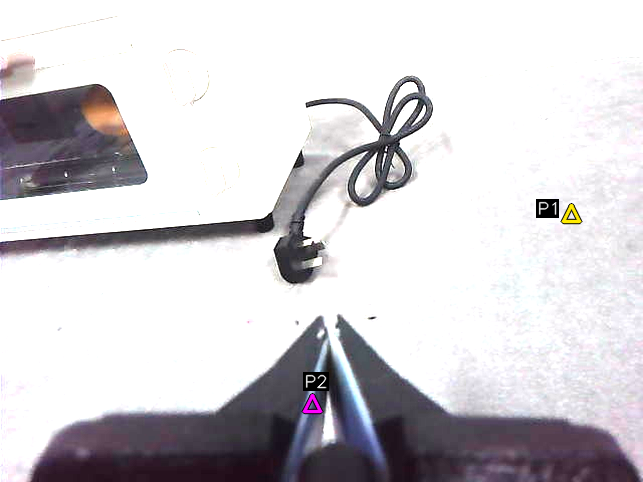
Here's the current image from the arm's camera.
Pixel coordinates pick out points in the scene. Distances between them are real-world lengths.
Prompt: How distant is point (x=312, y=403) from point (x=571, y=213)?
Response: 343 millimeters

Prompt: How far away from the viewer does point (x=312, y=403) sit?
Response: 96 millimeters

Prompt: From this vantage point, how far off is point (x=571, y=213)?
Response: 370 millimeters

